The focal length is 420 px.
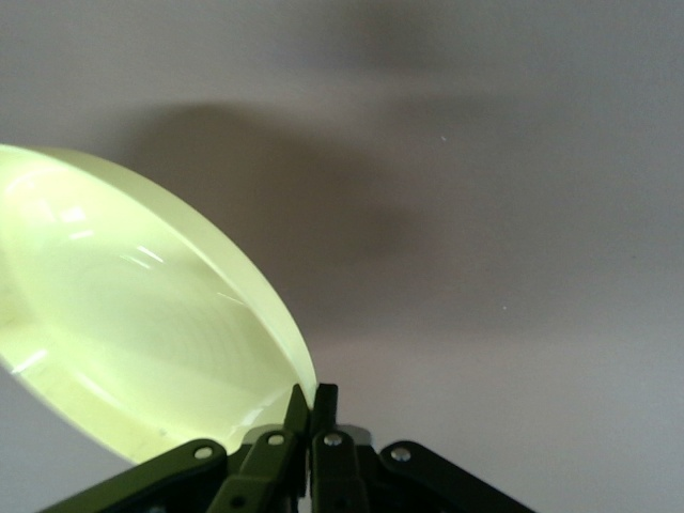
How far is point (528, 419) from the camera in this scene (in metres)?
0.35

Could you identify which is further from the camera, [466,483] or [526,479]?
[526,479]

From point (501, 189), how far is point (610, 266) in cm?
9.6

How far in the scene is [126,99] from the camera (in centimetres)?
23.0

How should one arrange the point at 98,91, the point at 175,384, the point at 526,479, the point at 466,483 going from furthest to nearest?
1. the point at 526,479
2. the point at 98,91
3. the point at 175,384
4. the point at 466,483

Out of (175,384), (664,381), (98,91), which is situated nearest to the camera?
(175,384)

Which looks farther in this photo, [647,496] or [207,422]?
[647,496]

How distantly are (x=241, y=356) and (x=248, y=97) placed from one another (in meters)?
0.14

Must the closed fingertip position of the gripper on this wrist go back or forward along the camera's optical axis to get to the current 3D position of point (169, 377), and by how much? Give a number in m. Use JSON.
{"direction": "forward", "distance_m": 0.029}

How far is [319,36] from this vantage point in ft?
0.68

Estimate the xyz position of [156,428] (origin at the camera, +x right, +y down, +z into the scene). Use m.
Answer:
(-0.094, 0.085, 0.204)

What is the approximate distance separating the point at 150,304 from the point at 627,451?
0.41 meters

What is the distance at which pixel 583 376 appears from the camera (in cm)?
32.1

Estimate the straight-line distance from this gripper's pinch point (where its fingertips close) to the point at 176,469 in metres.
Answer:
0.07

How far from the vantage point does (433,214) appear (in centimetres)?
25.7

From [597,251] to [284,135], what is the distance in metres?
0.21

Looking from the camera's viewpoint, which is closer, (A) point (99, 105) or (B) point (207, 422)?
(B) point (207, 422)

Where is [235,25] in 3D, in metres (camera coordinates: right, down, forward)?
(-0.055, -0.118, 0.208)

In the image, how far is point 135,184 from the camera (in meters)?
0.12

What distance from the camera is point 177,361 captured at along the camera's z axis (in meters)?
0.19

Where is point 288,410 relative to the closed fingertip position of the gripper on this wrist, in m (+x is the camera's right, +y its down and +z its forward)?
(-0.008, -0.009, -0.026)

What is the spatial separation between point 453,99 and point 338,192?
0.274ft

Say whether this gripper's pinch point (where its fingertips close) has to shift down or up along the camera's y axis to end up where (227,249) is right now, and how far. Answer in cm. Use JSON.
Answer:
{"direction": "up", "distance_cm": 6.2}

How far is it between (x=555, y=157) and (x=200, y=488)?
0.769 feet

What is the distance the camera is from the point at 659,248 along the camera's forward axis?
260mm

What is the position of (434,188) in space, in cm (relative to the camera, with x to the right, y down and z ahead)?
(5.4, -4.2, 24.8)

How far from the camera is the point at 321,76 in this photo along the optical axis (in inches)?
8.60
